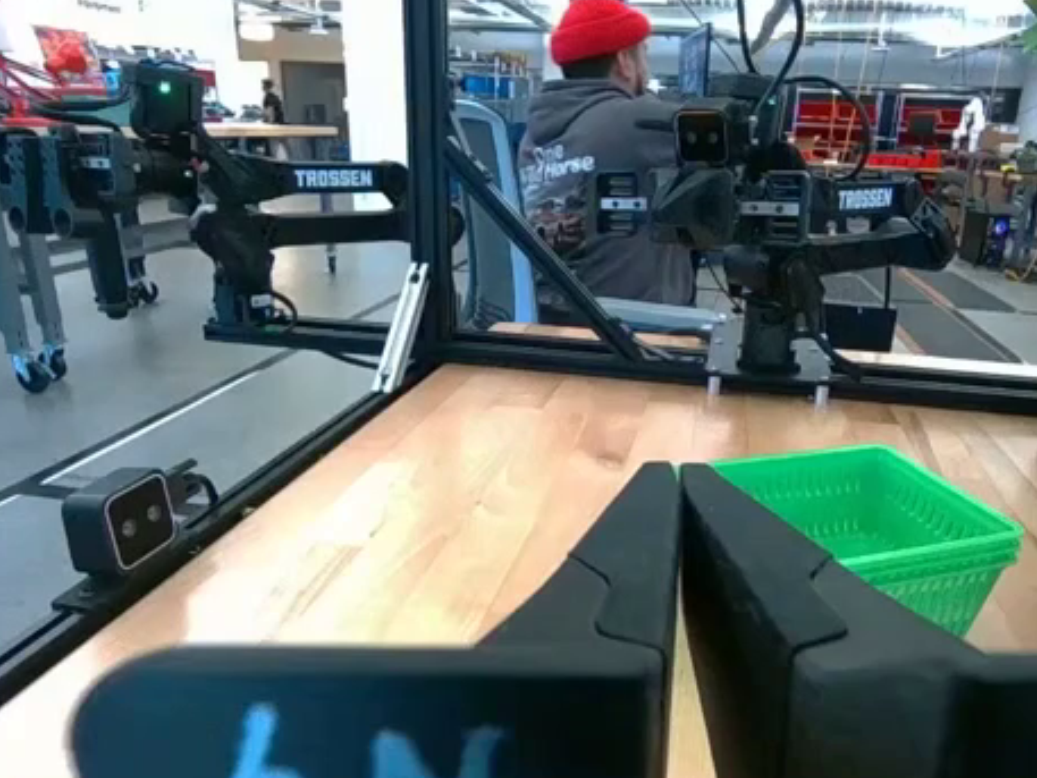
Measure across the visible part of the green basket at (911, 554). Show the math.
Physical size ≈ 12.7 cm
Opposite edges: (781, 456), (993, 584)
Size in the image = √((993 - 781)² + (584 - 456)²) = 248 px
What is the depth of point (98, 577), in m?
0.398
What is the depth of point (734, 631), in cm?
8.0
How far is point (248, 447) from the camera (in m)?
2.344
